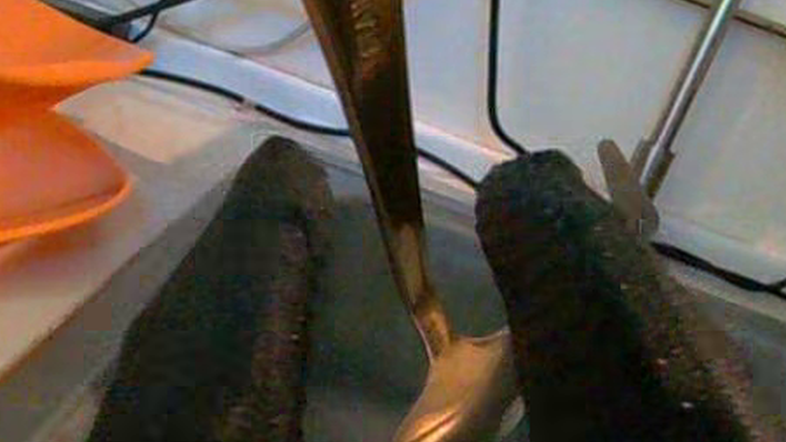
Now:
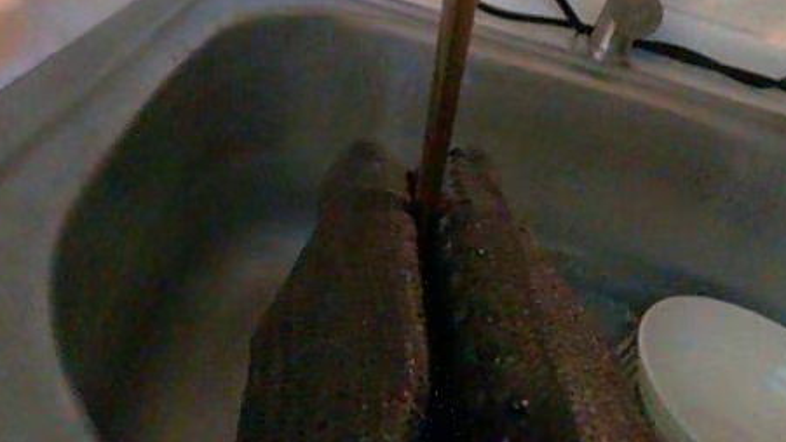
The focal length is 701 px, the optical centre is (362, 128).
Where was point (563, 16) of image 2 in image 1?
hidden
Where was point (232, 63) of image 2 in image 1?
hidden
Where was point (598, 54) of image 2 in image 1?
hidden
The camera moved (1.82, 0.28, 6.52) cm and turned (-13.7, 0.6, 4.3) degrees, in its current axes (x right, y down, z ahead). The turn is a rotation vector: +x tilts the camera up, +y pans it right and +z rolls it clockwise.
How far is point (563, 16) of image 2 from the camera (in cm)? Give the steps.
Same point in image 1: hidden, so can't triangulate
Depth ≈ 49.9 cm
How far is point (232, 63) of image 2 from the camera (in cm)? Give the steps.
Same point in image 1: hidden, so can't triangulate
Depth ≈ 34.3 cm
